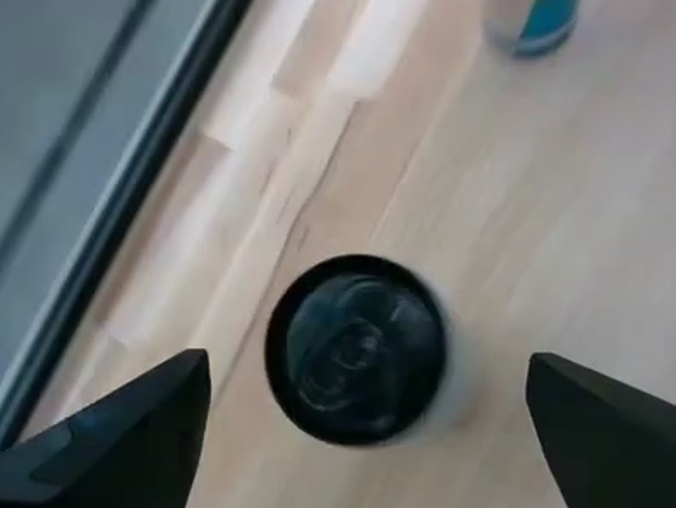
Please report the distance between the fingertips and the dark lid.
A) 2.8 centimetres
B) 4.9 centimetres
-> B) 4.9 centimetres
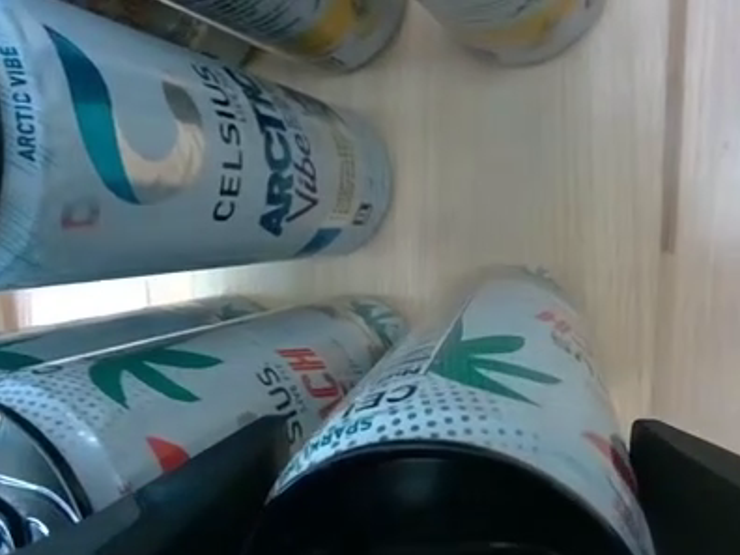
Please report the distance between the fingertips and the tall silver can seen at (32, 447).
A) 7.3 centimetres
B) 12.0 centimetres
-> A) 7.3 centimetres
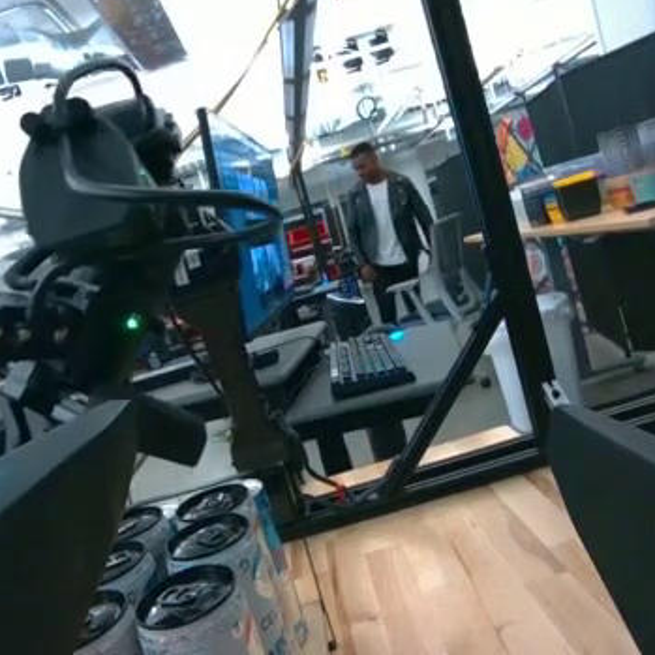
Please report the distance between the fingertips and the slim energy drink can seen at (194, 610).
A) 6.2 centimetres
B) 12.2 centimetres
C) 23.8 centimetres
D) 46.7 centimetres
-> C) 23.8 centimetres
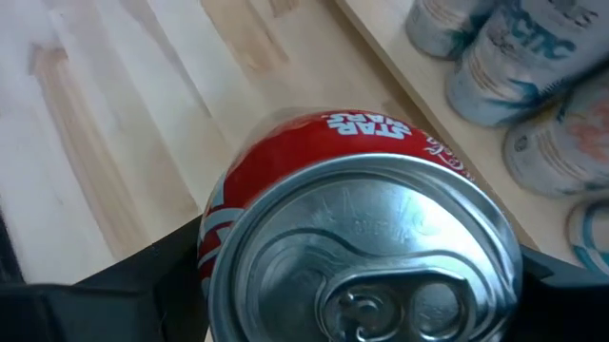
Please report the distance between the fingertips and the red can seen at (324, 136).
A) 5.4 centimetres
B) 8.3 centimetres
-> A) 5.4 centimetres
